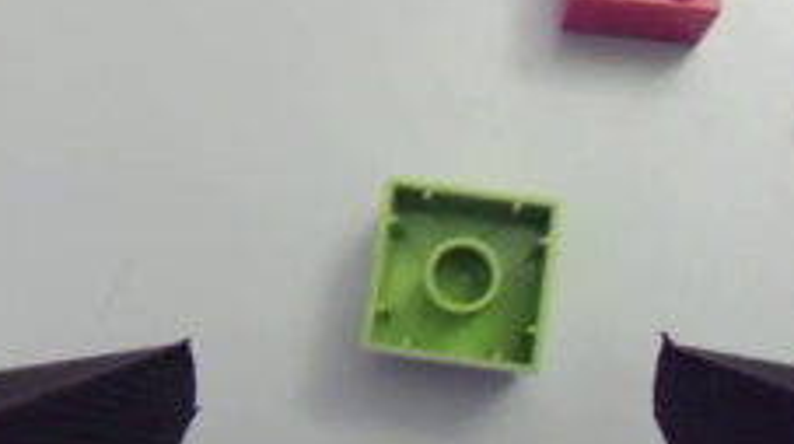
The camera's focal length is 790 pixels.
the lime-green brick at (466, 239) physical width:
3.2 centimeters
